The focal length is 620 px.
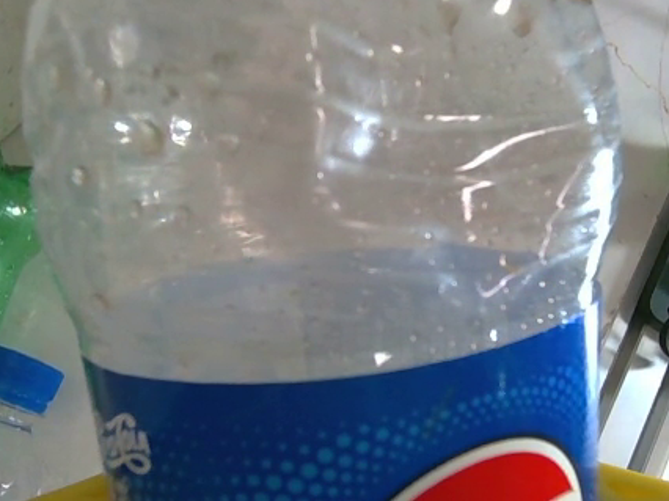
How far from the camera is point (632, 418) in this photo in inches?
12.43

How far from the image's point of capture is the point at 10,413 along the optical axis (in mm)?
241

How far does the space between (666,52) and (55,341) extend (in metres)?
0.404

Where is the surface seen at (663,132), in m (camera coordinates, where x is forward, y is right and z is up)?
(0.378, 0.208, 0.074)

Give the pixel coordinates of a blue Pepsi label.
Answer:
(321, 459)

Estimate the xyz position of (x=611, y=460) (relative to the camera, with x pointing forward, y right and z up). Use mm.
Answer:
(307, 143, -108)

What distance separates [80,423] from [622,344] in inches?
10.76

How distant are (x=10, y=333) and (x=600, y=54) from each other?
14.18 inches

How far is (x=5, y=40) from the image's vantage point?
0.265 m

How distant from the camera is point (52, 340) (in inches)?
11.21

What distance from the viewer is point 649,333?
333mm

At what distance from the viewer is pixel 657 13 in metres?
0.407

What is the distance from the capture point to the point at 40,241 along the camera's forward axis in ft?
0.888

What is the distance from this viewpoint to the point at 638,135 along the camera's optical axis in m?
0.373
